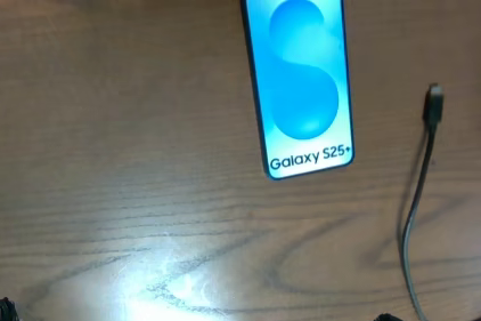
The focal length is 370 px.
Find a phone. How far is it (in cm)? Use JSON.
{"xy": [294, 27], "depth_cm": 27.0}
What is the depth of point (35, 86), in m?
0.261
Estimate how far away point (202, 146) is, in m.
0.290
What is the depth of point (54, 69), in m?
0.260
